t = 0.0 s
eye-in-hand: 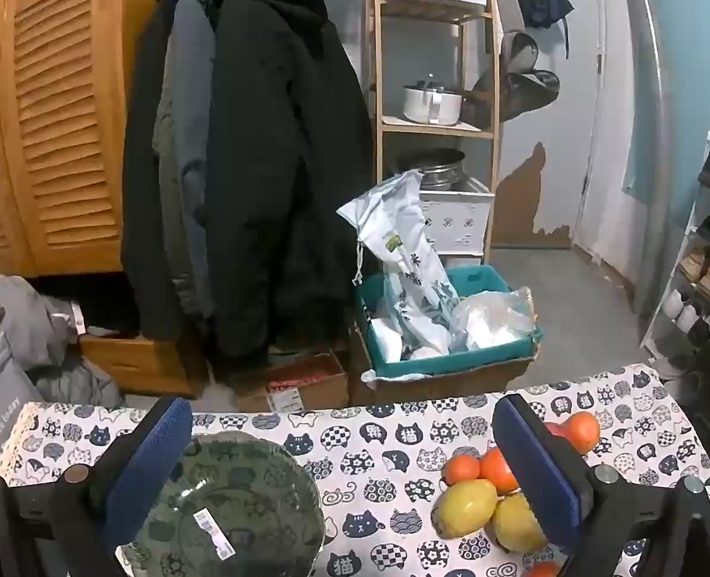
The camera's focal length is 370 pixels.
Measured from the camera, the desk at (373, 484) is 39.1 cm away.
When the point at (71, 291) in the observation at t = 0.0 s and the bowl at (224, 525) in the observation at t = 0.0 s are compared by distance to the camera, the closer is the bowl at (224, 525) in the observation at t = 0.0 s.
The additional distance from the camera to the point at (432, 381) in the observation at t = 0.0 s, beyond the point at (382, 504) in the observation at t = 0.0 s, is 28.5 cm.
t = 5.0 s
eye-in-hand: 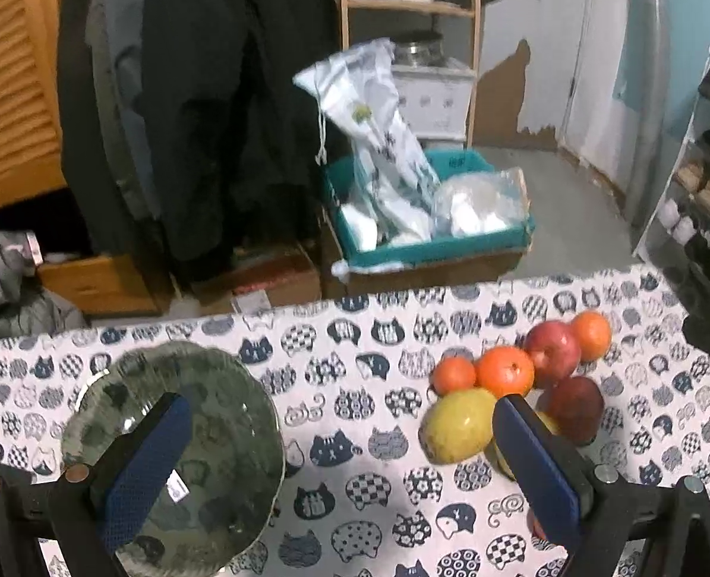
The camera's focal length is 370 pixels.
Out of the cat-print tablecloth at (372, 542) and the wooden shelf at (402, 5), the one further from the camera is the wooden shelf.
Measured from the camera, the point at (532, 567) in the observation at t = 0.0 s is 29.7 cm away.
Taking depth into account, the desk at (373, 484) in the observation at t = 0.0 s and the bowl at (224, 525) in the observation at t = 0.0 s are 19.0 cm apart.
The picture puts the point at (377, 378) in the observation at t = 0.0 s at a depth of 63.6 cm.
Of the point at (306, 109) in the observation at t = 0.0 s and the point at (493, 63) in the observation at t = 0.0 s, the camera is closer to the point at (306, 109) in the observation at t = 0.0 s.
